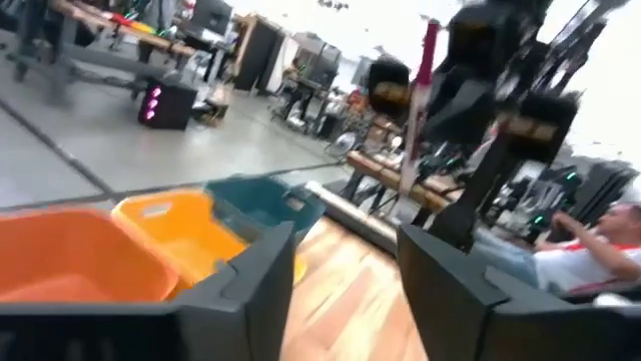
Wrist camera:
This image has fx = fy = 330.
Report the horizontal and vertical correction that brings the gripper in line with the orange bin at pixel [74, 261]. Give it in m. left by 0.264, down by 0.131
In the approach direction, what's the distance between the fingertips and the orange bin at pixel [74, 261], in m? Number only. 0.184
